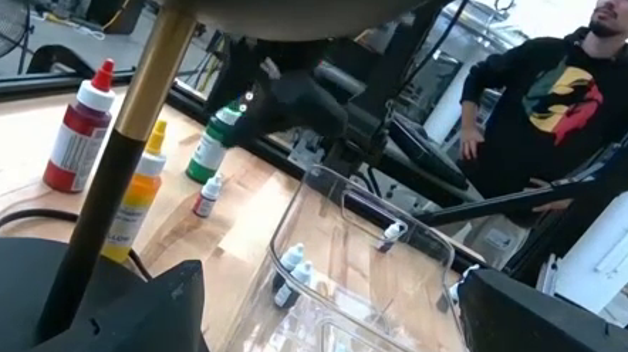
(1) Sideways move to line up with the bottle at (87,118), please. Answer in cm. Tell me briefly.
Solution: 18.9 cm left, more or less.
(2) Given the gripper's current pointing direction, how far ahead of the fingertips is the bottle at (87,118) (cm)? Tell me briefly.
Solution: Approximately 29.6 cm.
